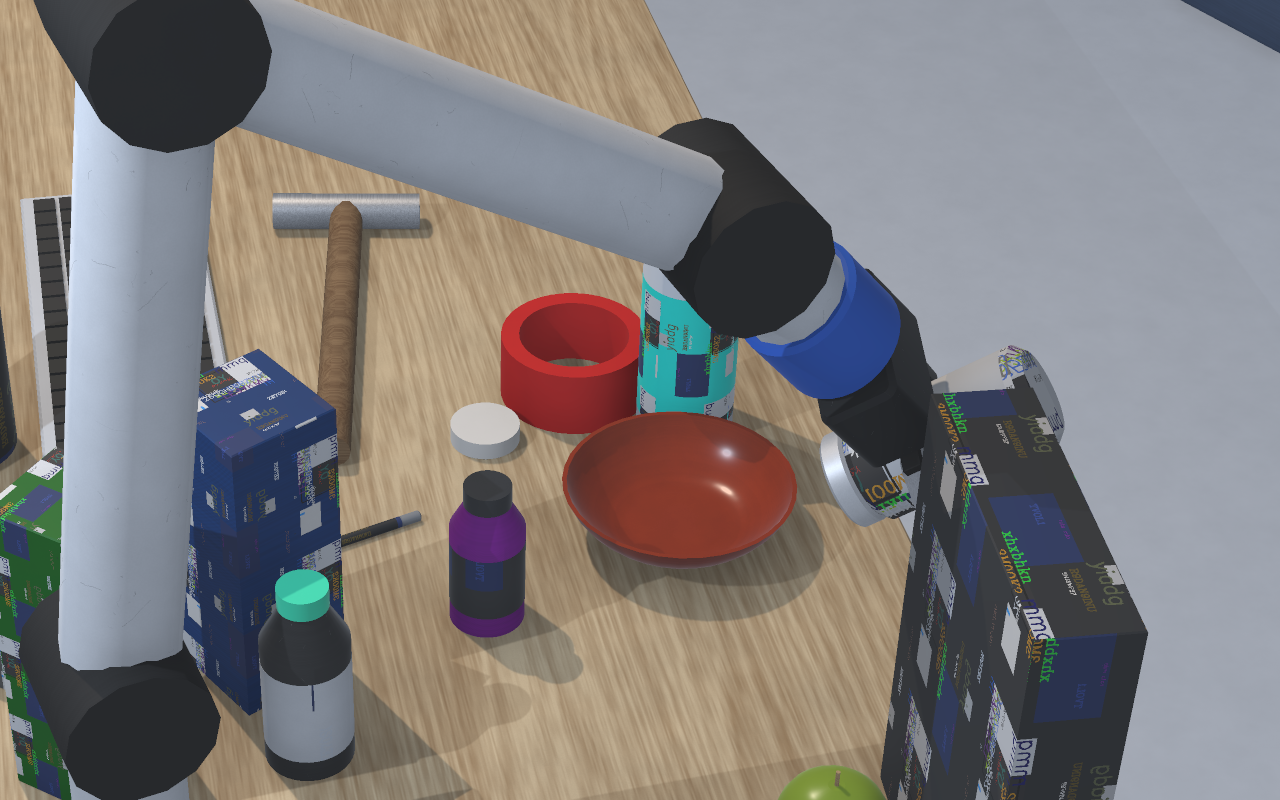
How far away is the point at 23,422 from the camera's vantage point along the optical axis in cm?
177.1

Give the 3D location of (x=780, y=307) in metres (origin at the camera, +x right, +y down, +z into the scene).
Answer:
(0.071, -0.047, 1.313)

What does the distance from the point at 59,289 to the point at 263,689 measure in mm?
498

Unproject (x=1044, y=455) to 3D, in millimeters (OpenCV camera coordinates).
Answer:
(205, 28, 1324)

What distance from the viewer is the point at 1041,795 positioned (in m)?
1.27

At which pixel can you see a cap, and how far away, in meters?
(485, 430), 1.763 meters

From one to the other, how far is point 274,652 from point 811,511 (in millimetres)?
421

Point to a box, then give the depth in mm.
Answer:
(1008, 619), 1249 mm

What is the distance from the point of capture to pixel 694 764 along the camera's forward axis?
5.032 ft

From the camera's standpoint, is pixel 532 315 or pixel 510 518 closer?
pixel 510 518

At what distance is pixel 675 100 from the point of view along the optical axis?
2.15 metres

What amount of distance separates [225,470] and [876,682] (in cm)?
42.6

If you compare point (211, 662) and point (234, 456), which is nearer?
point (234, 456)

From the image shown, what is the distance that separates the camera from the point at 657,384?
1751mm

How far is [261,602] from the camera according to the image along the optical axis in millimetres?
1509

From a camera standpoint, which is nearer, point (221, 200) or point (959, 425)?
point (959, 425)

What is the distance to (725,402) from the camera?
5.797 feet

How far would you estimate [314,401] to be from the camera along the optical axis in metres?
1.48

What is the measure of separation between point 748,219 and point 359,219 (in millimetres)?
735
